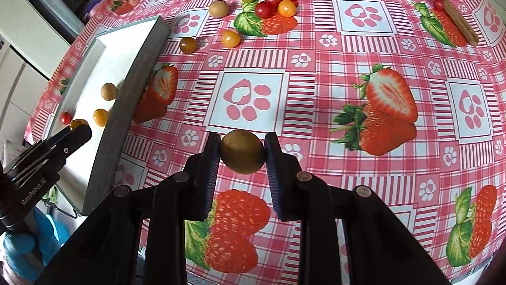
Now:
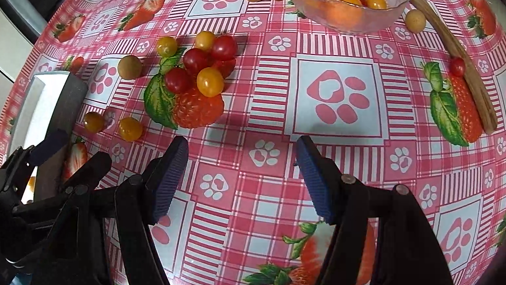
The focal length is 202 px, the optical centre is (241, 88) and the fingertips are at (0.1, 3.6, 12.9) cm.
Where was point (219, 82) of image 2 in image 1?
[293, 8]
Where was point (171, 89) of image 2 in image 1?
[260, 15]
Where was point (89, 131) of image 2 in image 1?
[181, 54]
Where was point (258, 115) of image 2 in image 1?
[319, 24]
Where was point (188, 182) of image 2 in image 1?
[282, 62]
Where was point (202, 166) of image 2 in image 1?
[290, 51]
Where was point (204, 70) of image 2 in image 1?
[283, 1]
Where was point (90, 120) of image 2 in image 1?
[187, 43]
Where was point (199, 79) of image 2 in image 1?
[280, 8]
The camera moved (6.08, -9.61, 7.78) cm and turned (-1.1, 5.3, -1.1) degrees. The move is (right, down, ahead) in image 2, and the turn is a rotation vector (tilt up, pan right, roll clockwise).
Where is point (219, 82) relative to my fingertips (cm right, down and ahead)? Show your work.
In image 1: (293, 8)
Lens distortion: too large to triangulate
Depth by eye ≈ 14.7 cm
Right of the camera = (x - centre x) × depth / focal length = (219 - 241) × 14.7 / 202 = -1.6 cm
Down from the camera = (y - centre y) × depth / focal length = (82 - 88) × 14.7 / 202 = -0.4 cm
Offset = (right, down, depth) - fingertips = (-1.6, -0.4, 14.7) - (0.1, 3.6, 12.9) = (-1.7, -4.0, 1.8) cm
If I closed now, would that point be between the fingertips? no
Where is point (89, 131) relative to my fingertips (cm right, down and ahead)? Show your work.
In image 1: (181, 54)
Lens distortion: too large to triangulate
Depth by eye ≈ 15.7 cm
Right of the camera ≈ -15.2 cm
Down from the camera ≈ 4.3 cm
Offset = (right, down, depth) - fingertips = (-15.2, 4.3, 15.7) - (0.1, 3.6, 12.9) = (-15.3, 0.7, 2.8) cm
If I closed now, would that point be between the fingertips? no
